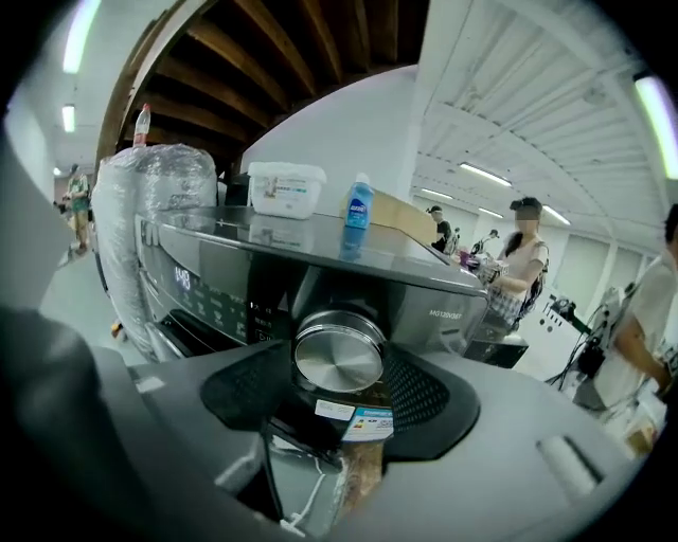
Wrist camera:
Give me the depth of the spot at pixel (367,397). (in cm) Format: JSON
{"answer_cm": 12.1}
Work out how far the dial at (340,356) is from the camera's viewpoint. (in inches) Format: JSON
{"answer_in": 3.7}
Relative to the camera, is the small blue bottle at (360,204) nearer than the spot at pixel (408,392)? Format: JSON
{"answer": false}
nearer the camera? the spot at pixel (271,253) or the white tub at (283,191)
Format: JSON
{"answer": "spot at pixel (271,253)"}
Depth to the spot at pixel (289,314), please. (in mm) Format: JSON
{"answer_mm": 110}
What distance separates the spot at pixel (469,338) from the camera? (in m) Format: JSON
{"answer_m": 0.096}
